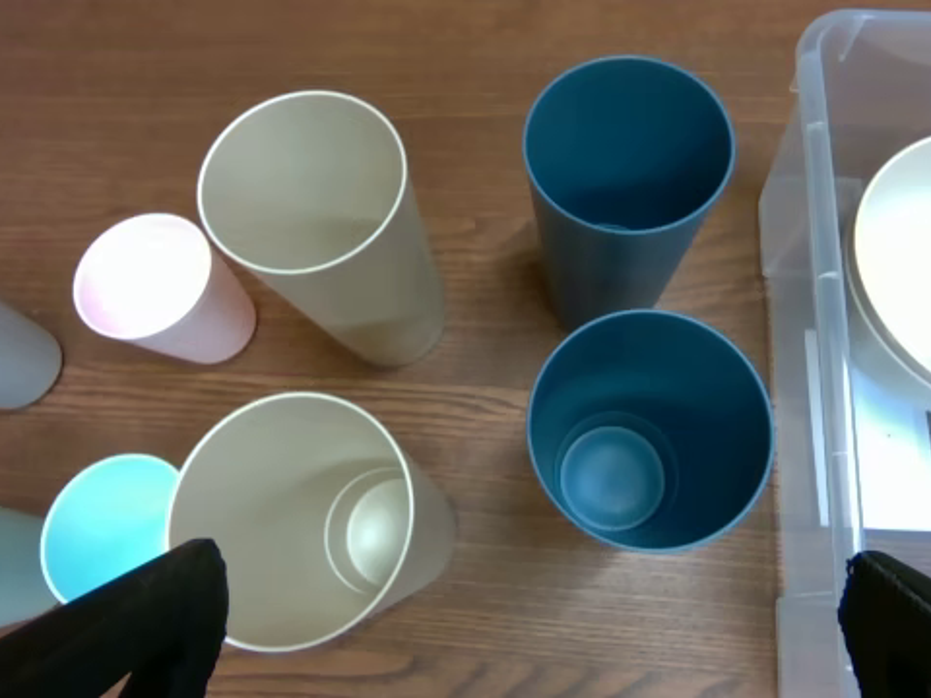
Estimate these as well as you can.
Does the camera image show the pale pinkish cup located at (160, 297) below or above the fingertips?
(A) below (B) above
(B) above

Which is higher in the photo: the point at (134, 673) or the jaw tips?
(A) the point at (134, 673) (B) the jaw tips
(B) the jaw tips

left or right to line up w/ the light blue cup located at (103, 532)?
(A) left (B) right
(A) left

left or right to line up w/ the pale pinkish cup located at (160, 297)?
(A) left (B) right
(A) left

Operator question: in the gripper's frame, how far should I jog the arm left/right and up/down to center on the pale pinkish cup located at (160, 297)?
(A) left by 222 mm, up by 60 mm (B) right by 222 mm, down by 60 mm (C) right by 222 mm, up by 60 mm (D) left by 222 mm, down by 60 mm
(D) left by 222 mm, down by 60 mm

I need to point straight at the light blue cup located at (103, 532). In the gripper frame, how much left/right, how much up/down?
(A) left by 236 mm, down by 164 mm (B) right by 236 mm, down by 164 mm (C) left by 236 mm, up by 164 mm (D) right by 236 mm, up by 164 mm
(A) left by 236 mm, down by 164 mm

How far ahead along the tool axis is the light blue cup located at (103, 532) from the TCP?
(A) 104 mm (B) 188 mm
(B) 188 mm

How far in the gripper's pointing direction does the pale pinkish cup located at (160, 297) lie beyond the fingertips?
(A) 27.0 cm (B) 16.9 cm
(A) 27.0 cm

